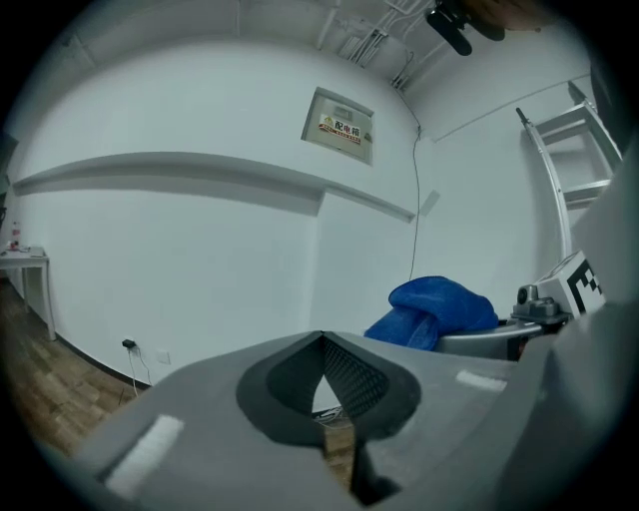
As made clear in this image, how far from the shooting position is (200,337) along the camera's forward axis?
645 millimetres

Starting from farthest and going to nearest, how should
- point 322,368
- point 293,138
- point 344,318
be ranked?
point 344,318, point 293,138, point 322,368

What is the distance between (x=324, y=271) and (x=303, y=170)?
53.1 centimetres

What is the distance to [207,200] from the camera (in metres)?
0.670

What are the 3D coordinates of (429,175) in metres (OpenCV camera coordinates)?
(0.781, -0.585, 0.866)

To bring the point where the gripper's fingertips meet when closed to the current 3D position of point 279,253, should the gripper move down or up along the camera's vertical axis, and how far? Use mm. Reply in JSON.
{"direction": "up", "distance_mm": 72}

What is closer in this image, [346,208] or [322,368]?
[322,368]

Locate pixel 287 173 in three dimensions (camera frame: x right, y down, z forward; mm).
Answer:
(-172, -425, 701)

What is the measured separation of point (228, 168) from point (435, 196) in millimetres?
1331

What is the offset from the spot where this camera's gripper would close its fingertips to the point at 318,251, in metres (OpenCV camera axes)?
(-0.023, -0.081, 0.668)

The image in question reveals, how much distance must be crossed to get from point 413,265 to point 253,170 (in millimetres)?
1219

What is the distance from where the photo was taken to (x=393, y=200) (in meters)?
0.881

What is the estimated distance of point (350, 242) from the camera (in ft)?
2.760

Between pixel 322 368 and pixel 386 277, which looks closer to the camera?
pixel 322 368

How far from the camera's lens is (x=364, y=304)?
0.884 m

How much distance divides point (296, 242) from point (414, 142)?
132.7cm

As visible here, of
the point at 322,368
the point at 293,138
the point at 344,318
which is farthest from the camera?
the point at 344,318

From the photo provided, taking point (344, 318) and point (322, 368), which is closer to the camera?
point (322, 368)

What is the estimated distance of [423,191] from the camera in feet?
2.979

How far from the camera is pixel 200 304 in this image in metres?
0.659

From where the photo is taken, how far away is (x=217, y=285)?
69.4 centimetres

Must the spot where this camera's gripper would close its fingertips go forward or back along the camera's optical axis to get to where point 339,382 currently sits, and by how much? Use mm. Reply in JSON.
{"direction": "back", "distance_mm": 28}

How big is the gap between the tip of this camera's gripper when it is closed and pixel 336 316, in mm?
773

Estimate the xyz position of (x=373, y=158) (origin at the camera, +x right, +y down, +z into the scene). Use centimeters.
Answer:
(34.1, -63.3, 84.0)

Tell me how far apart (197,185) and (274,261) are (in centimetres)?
62.0

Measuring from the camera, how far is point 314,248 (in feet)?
2.767

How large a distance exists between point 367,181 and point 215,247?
3.036ft
